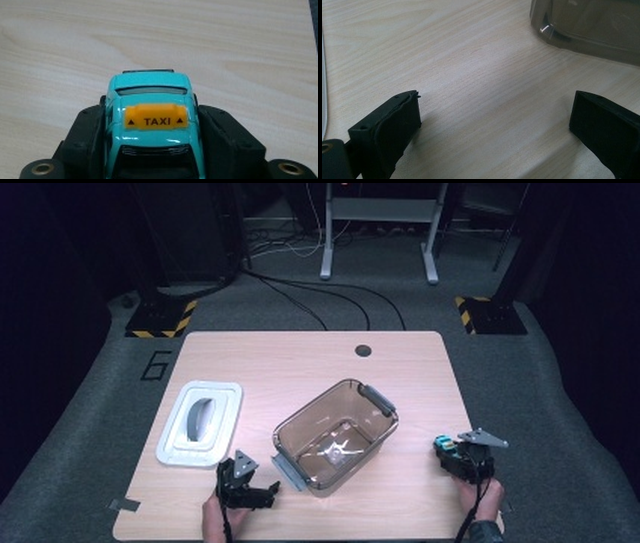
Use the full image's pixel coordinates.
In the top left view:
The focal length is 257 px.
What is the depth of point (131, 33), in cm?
17.7
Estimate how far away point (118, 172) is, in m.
0.076
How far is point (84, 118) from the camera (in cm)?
8.7
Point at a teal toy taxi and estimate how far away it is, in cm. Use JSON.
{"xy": [153, 161], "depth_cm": 7.6}
